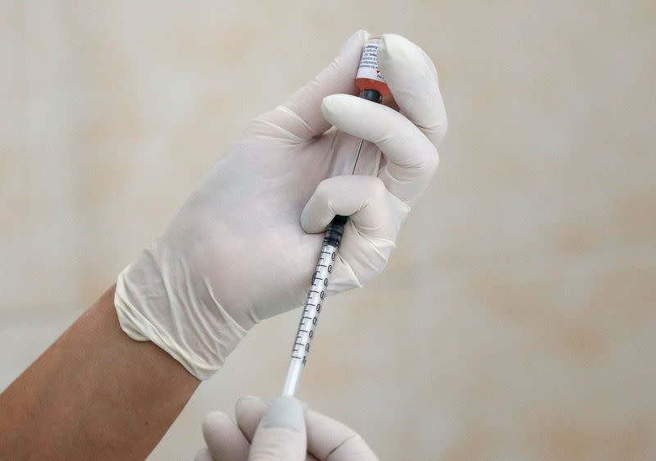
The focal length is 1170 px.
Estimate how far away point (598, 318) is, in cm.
75.9
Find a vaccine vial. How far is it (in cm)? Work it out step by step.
Position in the image: (371, 73)
Endpoints: (369, 38), (372, 100)
Size in the image = sqrt((372 - 369)^2 + (100 - 38)^2) = 62 px
True size ≈ 2.9 cm
Depth = focal length * true size / size in the image = 1170 * 2.9 / 62 = 54.7 cm
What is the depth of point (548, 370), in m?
0.764
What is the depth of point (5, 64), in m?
0.684
